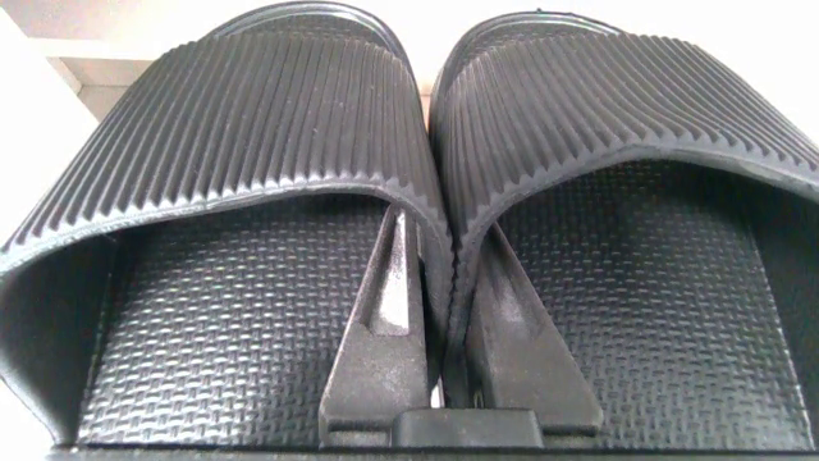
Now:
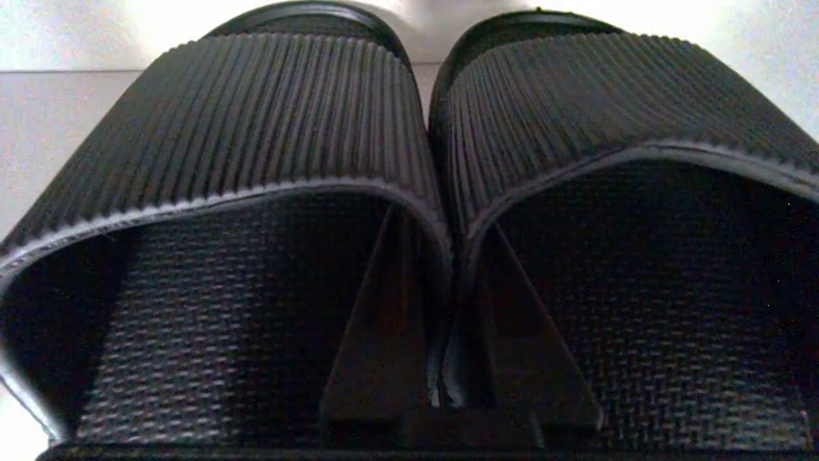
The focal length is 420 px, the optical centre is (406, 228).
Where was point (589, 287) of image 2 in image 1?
moved
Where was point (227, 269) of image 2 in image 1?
moved
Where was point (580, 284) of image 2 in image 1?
moved
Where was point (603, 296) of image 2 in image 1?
moved
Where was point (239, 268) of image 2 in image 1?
moved
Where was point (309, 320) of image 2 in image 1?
moved
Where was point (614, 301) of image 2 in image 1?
moved
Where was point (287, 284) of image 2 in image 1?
moved
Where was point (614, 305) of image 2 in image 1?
moved
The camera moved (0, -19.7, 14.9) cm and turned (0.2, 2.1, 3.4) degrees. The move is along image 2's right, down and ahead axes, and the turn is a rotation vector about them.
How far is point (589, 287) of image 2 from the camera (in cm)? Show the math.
Same point in image 1: it moved, so can't triangulate
Depth: about 12.0 cm
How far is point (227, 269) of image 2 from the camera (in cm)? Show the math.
Same point in image 1: it moved, so can't triangulate
Depth: about 12.1 cm
